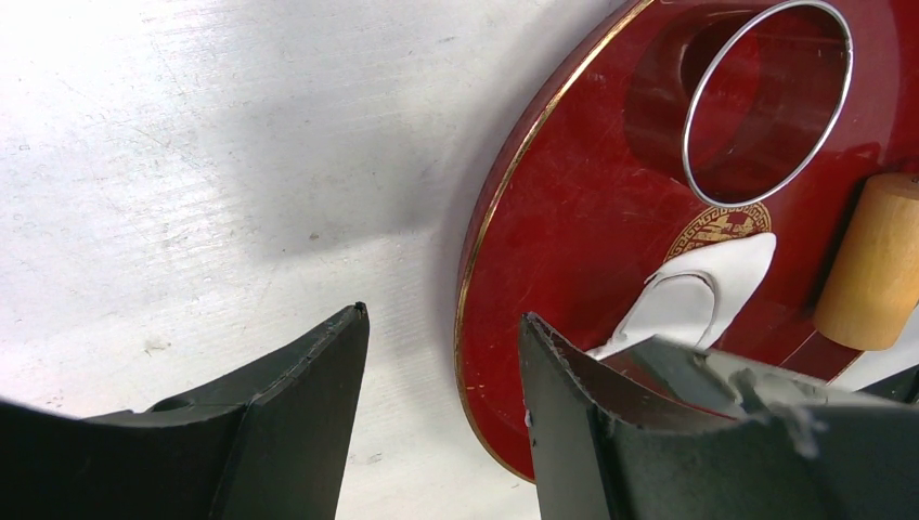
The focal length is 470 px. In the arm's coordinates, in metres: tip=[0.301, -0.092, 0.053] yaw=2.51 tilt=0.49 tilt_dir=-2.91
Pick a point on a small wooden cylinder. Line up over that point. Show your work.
Small wooden cylinder: pixel (869, 298)
Where the gripper would land: (407, 253)
Offset right in the image ≈ 0.248 m
Offset up in the image ≈ -0.053 m
Image right, in the arm's axes = (cos(yaw), sin(yaw)) = (cos(2.51), sin(2.51)) = (-0.807, 0.590)
Image up, in the arm's axes = (-sin(yaw), cos(yaw)) = (-0.590, -0.807)
Move = offset right × image right + offset up × image up = 0.248 × (-0.807, 0.590) + (-0.053) × (-0.590, -0.807) = (-0.169, 0.189) m
Target = tip + move = (0.301, -0.092) + (-0.169, 0.189) = (0.132, 0.097) m
Distance to move = √((-0.169)² + 0.189²) = 0.254 m
Lined up before moving (within 0.02 m)? 0.254 ≥ 0.02, so no
